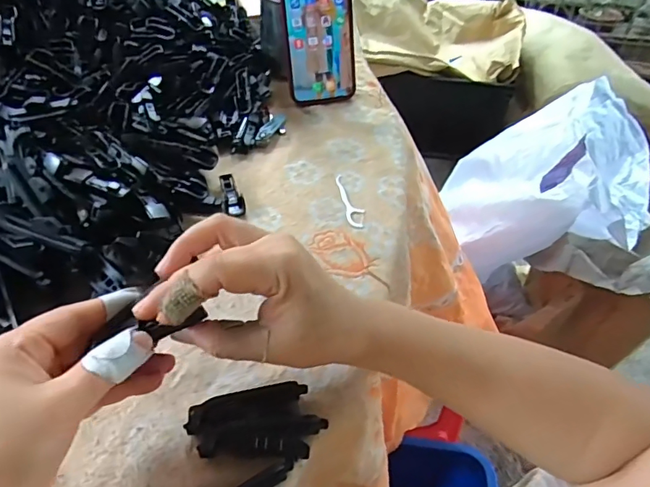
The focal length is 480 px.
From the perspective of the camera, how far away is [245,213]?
422 mm

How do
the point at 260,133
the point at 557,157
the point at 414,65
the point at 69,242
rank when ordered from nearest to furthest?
the point at 69,242
the point at 260,133
the point at 557,157
the point at 414,65

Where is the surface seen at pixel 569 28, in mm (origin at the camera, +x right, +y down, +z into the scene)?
(897, -788, 1761)

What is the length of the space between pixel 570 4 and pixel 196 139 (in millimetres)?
2551

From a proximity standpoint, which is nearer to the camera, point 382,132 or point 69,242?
point 69,242

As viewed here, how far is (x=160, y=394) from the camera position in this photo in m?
0.309

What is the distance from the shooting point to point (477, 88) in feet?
5.404

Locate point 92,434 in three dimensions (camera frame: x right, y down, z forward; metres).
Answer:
(-0.141, 0.116, 0.292)

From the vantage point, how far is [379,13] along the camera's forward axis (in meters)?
1.760

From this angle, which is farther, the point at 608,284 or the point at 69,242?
the point at 608,284

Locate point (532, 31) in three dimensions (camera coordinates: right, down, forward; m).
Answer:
(0.826, -0.846, 1.911)

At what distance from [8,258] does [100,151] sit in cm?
12.5

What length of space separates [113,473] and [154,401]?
0.045 metres

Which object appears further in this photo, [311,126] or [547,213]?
[547,213]

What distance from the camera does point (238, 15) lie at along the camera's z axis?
61.7cm

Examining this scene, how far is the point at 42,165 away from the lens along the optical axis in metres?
0.378

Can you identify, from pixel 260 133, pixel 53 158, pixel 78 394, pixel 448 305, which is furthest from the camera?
pixel 448 305

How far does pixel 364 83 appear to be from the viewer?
585 millimetres

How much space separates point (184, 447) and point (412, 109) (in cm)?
151.5

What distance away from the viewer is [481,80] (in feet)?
5.443

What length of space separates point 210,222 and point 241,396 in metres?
0.110

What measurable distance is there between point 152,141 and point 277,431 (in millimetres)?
279

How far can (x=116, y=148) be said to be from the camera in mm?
410
